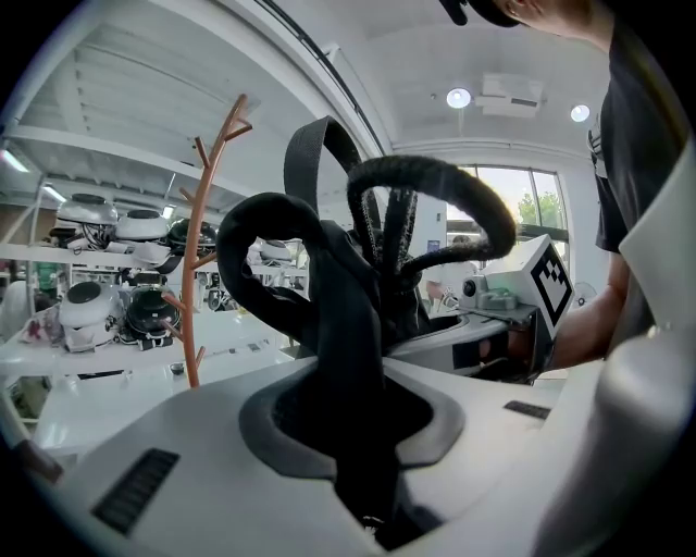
### Say the depth of the black strap at pixel (337, 326). (Unit: m) Tell me briefly.
Measured from the camera, the black strap at pixel (337, 326) is 0.084 m away.

### I'd like to know the distance between point (210, 176) and the black strap at pixel (337, 326). (Unit: m) Tell me briefly.
As the crow flies, point (210, 176) to the black strap at pixel (337, 326) is 0.606 m.

### What's the range from the camera to point (210, 176), in m? Tell me briefly.
Measured from the camera, point (210, 176) is 0.364 m away.

### Is point (261, 380) more in the foreground than point (484, 320)? True or false?
true

